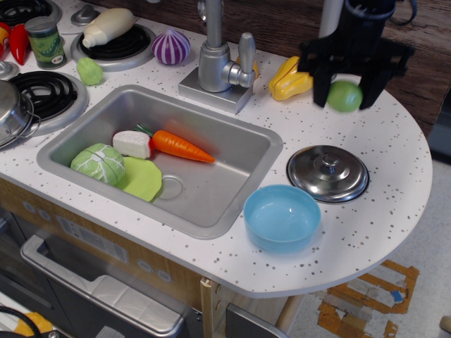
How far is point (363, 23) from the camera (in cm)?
34.6
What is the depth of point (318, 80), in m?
0.403
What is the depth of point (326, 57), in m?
0.387
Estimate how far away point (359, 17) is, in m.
0.344
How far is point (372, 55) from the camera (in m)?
0.380
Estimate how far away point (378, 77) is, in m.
0.395
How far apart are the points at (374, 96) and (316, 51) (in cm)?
7.6
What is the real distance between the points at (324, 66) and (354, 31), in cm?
4.5
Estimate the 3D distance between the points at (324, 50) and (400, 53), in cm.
6.8
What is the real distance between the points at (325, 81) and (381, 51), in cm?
5.5
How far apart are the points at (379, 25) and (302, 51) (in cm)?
6.8
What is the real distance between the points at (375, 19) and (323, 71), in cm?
6.8
